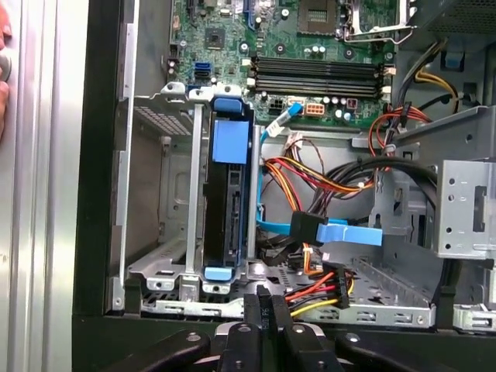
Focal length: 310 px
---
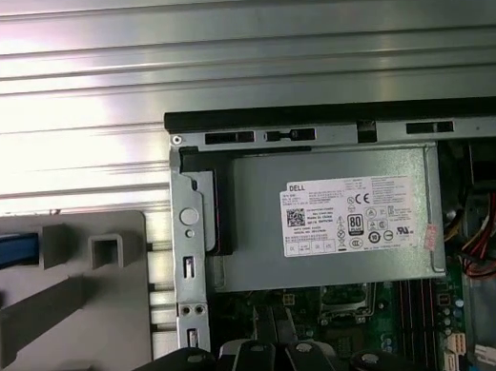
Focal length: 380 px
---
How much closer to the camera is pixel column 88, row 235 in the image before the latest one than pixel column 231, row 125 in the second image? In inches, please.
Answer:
1.2 in
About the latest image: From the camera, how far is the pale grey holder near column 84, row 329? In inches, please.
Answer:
14.3 in
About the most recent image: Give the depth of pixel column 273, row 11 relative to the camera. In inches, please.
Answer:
15.0 in
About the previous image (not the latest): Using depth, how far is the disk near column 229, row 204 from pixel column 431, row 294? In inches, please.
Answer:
7.1 in
